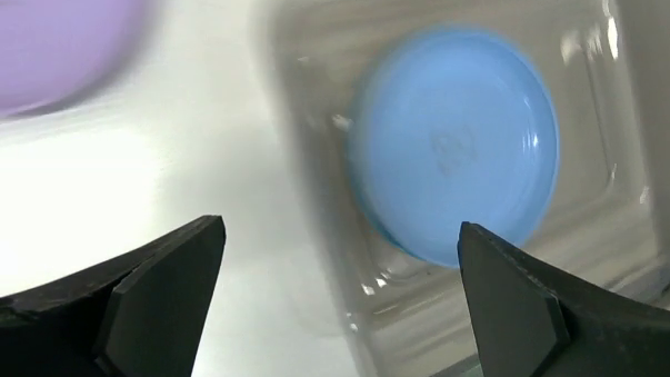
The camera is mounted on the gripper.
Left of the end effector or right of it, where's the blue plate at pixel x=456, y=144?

Right.

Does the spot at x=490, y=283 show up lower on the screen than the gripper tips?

Yes.

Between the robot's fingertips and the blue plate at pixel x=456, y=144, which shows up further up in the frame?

The blue plate at pixel x=456, y=144.

